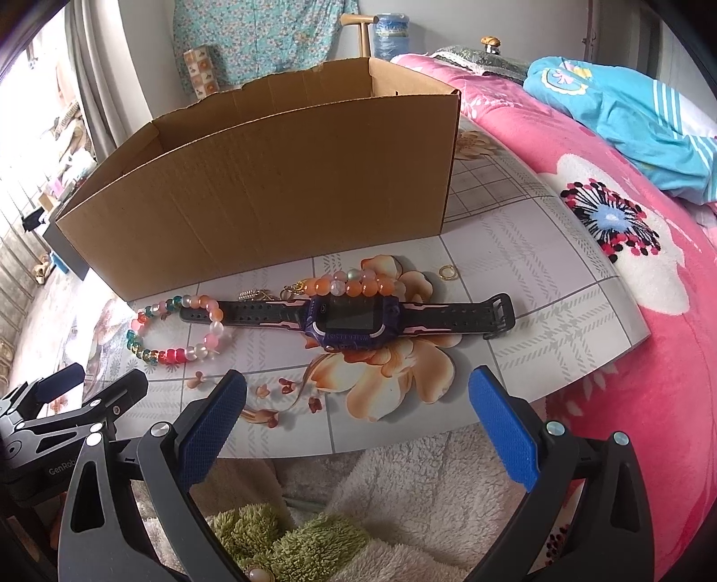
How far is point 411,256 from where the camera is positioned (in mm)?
198

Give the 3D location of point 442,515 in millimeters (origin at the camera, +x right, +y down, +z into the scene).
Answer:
(59, 148, 135)

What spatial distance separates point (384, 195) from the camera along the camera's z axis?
16.7 cm

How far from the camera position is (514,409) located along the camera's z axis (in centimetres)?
7.4

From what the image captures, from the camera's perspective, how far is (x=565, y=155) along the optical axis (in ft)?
0.750

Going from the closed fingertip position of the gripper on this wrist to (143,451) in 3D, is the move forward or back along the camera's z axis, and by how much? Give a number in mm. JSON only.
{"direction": "back", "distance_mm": 77}

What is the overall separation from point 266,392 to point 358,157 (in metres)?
0.145

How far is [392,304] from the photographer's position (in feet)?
0.518

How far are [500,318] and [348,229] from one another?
0.116 metres

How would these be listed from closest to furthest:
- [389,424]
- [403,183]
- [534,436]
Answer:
[534,436]
[389,424]
[403,183]

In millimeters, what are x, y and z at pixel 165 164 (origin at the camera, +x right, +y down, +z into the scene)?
(-105, -73, 112)

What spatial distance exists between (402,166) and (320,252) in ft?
0.285

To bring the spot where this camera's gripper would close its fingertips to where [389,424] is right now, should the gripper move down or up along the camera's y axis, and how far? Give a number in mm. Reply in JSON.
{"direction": "down", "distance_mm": 31}

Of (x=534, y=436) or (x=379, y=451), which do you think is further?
(x=379, y=451)

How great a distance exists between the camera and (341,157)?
5.43 inches

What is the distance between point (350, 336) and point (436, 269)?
0.082 m

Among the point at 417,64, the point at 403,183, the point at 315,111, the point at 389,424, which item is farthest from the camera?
the point at 417,64

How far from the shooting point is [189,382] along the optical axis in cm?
15.5

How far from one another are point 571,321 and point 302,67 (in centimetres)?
217.9

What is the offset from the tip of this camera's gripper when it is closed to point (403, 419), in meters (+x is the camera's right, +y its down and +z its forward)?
(0.024, 0.029, 0.005)

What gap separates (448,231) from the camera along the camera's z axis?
0.680ft

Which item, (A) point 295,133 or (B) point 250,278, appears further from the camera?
(B) point 250,278

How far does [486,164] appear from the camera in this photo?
24.1 centimetres

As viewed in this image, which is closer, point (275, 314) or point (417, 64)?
point (275, 314)

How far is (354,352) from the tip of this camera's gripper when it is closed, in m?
0.031

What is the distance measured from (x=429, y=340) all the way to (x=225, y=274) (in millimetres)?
159

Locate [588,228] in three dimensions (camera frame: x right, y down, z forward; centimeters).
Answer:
(22.7, -6.7, 19.1)
